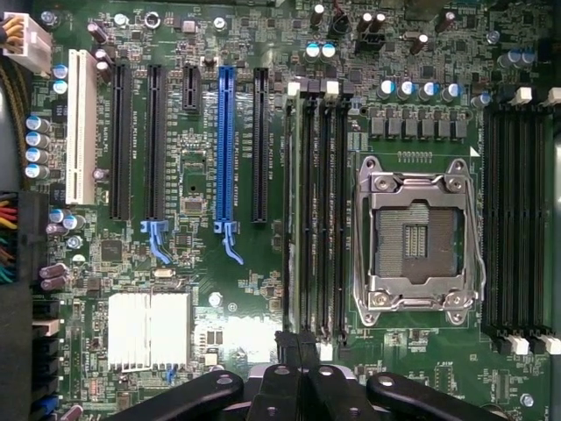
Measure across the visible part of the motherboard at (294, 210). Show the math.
True size ≈ 30.5 cm
Edges: (51, 210), (551, 210)
Size in the image = 551 - 51 = 500 px
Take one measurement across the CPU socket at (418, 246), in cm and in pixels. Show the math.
True size ≈ 8.2 cm
Edges: (418, 174), (419, 310)
Size in the image = √((419 - 418)² + (310 - 174)²) = 136 px
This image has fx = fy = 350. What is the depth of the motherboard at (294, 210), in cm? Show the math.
Distance from the camera = focal length · true size / size in the image = 350 · 30.5 / 500 = 21.4 cm
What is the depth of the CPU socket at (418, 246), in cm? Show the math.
Distance from the camera = focal length · true size / size in the image = 350 · 8.2 / 136 = 21.1 cm
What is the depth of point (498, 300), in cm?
21.4
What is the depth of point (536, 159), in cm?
21.2
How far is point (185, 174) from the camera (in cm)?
20.6
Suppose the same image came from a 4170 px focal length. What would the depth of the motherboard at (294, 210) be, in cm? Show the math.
Distance from the camera = focal length · true size / size in the image = 4170 · 30.5 / 500 = 254.4 cm
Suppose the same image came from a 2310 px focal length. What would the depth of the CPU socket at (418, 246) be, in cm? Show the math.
Distance from the camera = focal length · true size / size in the image = 2310 · 8.2 / 136 = 139.3 cm
